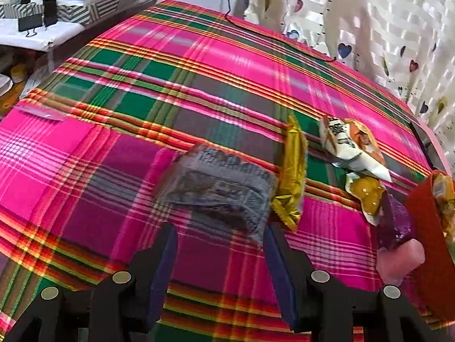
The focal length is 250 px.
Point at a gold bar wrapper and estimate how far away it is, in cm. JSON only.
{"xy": [288, 200], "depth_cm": 18.5}
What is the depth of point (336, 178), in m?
0.252
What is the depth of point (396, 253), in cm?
17.4
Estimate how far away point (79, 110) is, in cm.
20.8
